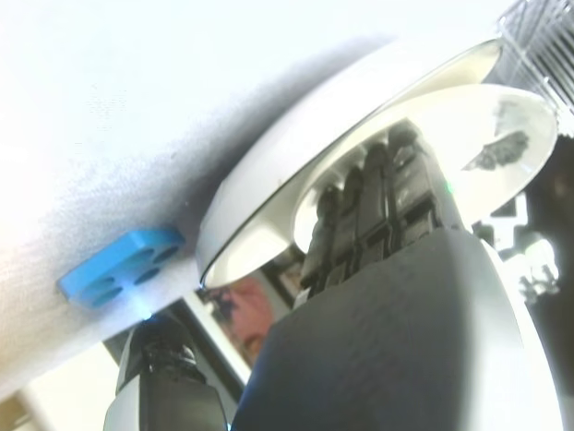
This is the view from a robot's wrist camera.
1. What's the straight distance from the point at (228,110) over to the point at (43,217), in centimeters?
About 5.7 centimeters.
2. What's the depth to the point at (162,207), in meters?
It's roughly 0.117 meters from the lens.
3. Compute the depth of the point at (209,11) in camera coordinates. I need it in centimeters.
Looks like 6.6 centimeters.
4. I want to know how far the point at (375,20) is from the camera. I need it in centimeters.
10.6 centimeters.
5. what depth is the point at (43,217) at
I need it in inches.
Roughly 3.2 inches from the viewpoint.
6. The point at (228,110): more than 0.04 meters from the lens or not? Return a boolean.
True
